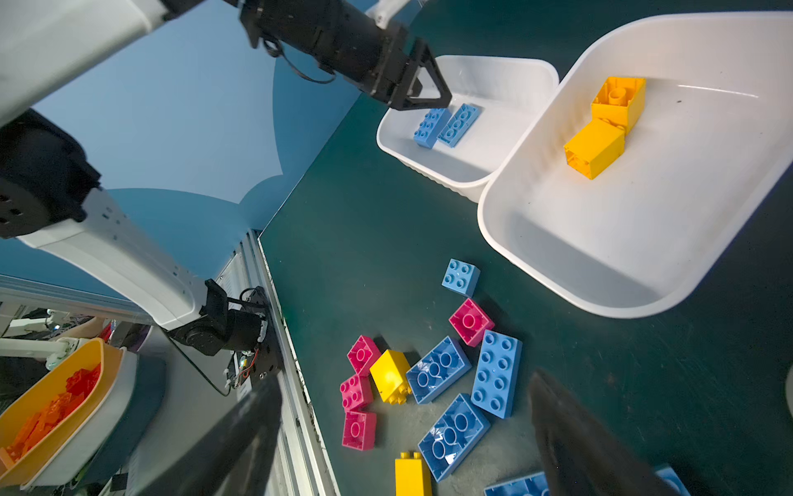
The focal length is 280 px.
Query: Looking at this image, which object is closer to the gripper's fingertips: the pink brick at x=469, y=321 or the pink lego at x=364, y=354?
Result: the pink brick
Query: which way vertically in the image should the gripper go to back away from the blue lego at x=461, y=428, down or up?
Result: up
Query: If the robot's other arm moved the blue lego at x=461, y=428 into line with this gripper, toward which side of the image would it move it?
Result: left
